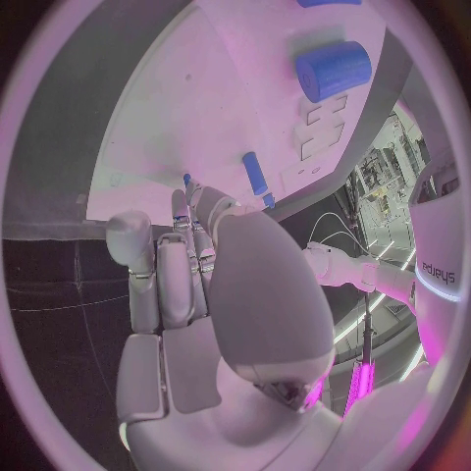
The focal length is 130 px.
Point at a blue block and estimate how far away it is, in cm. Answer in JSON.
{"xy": [255, 176], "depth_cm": 13.6}
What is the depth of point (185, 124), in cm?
9.7
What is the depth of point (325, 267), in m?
0.343
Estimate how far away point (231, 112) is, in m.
0.101
